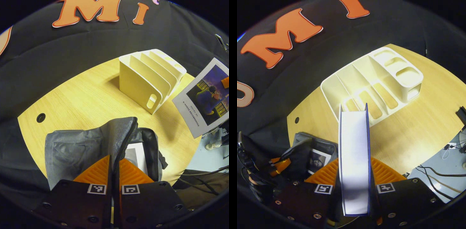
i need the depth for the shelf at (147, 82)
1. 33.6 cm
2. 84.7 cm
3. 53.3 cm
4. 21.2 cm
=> 1
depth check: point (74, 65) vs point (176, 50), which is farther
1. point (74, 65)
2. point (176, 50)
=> 2
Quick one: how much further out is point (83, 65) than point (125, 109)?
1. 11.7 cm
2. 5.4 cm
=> 1
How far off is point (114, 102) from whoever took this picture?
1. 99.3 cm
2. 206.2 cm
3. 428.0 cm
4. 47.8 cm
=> 4
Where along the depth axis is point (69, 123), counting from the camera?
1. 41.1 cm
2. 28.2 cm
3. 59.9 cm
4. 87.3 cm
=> 1
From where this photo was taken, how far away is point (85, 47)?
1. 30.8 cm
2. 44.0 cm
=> 2
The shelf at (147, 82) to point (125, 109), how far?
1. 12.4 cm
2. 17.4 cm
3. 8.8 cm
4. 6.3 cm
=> 2
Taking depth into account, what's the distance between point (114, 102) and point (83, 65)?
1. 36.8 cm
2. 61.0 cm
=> 1
